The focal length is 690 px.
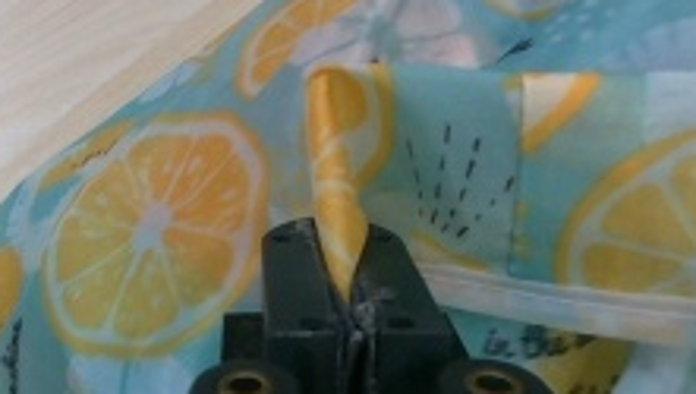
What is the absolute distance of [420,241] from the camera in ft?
0.44

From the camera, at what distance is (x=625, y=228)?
0.12 meters

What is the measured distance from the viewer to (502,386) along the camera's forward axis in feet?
0.24

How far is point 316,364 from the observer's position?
0.253 feet

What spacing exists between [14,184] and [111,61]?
0.178 ft

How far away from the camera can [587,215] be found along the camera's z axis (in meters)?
0.12

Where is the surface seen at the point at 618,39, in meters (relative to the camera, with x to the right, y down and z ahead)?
(0.058, -0.034, 0.157)

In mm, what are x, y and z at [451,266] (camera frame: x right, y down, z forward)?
(19, 13, 133)

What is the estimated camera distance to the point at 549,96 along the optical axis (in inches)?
4.74

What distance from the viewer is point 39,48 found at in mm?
230

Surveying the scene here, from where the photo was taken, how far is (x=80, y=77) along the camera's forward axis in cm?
22.5

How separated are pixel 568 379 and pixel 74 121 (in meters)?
0.17

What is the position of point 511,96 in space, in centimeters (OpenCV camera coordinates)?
(2.7, -1.7, 12.2)

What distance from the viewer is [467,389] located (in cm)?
7.1

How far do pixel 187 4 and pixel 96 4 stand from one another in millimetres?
33
